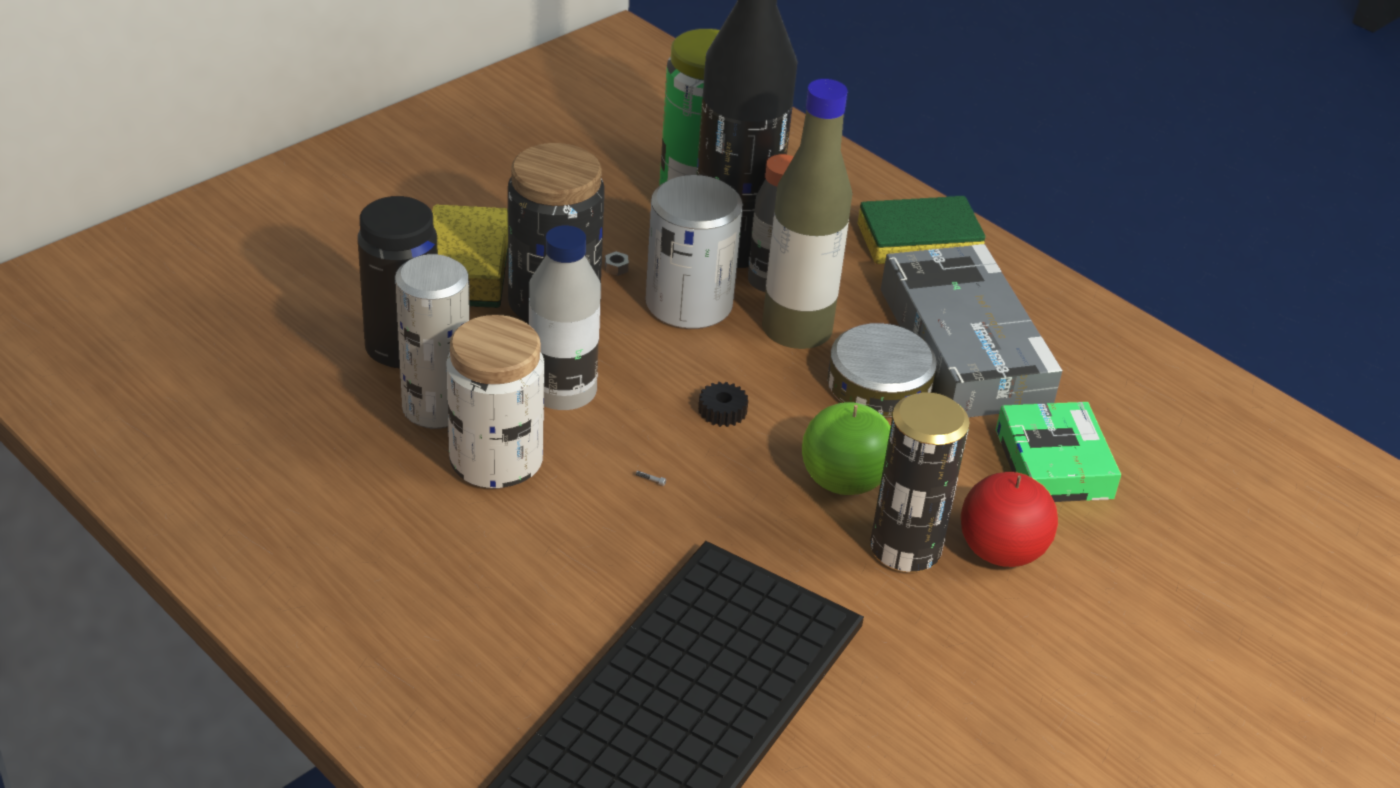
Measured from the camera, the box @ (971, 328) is 1.5m away.
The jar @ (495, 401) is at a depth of 1.3m.
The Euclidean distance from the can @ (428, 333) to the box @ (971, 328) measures 0.4m.
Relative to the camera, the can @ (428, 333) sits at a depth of 1.4m.
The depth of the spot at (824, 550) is 1.3m.
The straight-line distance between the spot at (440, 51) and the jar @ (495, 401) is 0.6m.
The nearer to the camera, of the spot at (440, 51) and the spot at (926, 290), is the spot at (926, 290).
